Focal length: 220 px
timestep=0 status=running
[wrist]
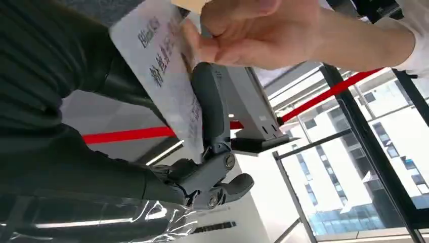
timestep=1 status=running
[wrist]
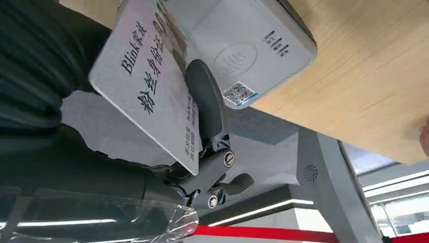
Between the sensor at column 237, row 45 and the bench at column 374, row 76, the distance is sixteen centimetres.
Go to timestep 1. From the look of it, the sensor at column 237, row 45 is fifteen centimetres from the camera.
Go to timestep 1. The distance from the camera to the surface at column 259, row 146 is one hundred ninety centimetres.
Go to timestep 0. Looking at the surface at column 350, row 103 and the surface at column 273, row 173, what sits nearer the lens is the surface at column 350, row 103.
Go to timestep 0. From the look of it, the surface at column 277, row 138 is one hundred twenty centimetres from the camera.
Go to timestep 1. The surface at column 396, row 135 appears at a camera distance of thirty-four centimetres.
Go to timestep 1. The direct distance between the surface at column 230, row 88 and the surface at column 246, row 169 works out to two hundred twenty-three centimetres.
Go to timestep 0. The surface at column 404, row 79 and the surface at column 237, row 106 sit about two hundred twenty-nine centimetres from each other.
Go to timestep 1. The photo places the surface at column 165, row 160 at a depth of two hundred ten centimetres.
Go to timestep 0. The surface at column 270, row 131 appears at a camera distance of one hundred twenty centimetres.
